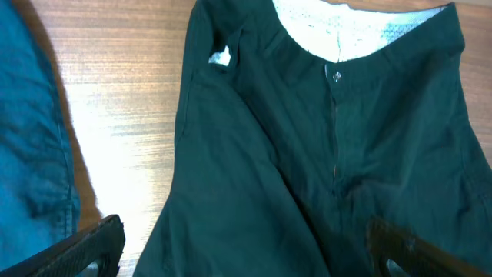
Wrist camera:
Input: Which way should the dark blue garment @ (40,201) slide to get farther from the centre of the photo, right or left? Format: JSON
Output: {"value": "left"}
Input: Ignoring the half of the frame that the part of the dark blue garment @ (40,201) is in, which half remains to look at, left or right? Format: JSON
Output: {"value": "right"}
